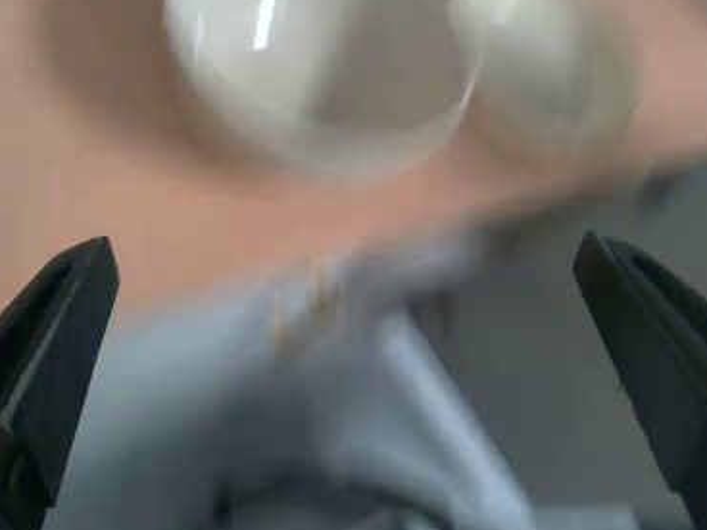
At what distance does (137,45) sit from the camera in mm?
301

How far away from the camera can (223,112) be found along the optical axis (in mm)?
247

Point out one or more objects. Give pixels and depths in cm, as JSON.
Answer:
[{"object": "deep bowl", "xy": [316, 54], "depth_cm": 33.4}]

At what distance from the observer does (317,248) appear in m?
0.297

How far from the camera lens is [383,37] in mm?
332

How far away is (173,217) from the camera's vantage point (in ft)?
0.892

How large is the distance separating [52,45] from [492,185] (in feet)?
0.784

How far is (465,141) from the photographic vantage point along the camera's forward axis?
1.204 ft

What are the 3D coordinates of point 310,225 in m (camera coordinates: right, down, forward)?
(-0.021, -0.019, 0.300)

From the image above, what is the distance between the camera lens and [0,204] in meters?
0.243

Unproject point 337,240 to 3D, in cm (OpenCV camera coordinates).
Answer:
(-0.8, -1.1, 30.3)

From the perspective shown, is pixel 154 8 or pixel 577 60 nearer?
pixel 154 8

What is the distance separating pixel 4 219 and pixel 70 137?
0.160 feet

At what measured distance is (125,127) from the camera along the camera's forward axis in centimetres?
28.0

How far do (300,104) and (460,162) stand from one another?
0.096 m

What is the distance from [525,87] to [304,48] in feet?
0.526

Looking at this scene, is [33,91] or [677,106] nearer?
[33,91]

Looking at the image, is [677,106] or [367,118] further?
[677,106]
